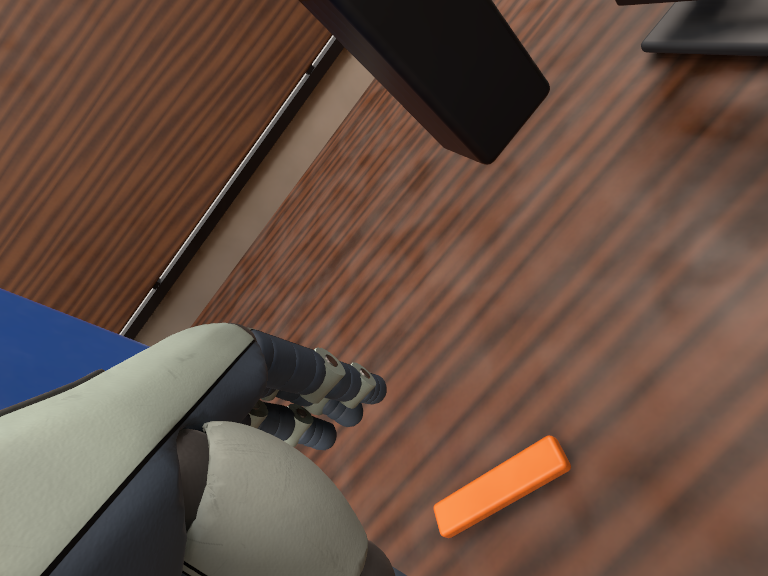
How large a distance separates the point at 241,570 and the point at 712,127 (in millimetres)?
339

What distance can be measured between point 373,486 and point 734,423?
23.0 cm

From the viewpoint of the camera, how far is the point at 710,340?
0.751 feet

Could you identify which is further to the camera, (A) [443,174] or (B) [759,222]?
(A) [443,174]

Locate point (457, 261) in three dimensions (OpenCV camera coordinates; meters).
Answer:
(0.063, -0.023, 0.391)

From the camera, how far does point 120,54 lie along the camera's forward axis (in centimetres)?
93.2

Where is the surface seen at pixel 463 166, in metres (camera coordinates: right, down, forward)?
(0.078, -0.120, 0.450)

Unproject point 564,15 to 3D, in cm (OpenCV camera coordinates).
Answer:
(17.7, -26.7, 44.8)

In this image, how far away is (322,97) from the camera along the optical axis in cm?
256.9

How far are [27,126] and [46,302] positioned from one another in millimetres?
405

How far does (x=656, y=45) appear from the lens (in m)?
0.327

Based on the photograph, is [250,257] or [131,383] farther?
[250,257]

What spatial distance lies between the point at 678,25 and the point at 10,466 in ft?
1.369

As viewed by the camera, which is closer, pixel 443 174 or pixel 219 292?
pixel 443 174

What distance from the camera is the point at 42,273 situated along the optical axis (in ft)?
3.474

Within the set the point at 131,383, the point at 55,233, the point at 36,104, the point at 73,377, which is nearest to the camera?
the point at 131,383

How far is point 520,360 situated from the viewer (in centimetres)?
30.1

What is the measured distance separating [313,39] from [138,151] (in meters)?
0.470

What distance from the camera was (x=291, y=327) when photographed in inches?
21.52

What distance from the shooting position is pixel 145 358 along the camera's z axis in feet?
0.292

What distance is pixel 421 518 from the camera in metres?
0.299

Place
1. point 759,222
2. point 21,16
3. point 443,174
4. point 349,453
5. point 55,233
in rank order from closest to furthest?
point 759,222, point 349,453, point 443,174, point 21,16, point 55,233

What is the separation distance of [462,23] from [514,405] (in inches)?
8.62
